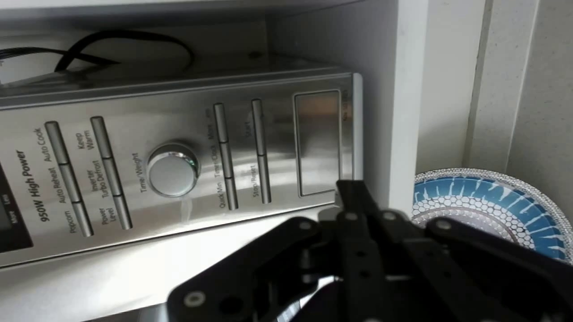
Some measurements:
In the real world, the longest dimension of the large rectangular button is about 7 cm.
